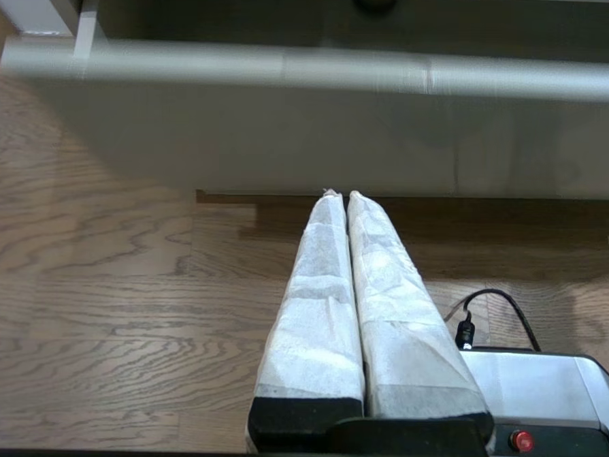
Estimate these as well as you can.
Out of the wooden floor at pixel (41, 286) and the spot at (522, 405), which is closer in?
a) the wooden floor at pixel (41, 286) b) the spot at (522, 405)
b) the spot at (522, 405)
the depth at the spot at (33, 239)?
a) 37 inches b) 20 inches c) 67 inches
a) 37 inches
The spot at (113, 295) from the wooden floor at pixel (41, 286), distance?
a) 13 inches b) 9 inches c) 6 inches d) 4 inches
c) 6 inches
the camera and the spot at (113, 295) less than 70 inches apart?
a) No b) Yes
b) Yes
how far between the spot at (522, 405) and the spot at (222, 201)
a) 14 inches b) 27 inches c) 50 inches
b) 27 inches
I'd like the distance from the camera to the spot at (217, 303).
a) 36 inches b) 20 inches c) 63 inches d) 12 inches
a) 36 inches
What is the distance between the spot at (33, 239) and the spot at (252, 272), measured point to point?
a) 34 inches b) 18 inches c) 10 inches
b) 18 inches
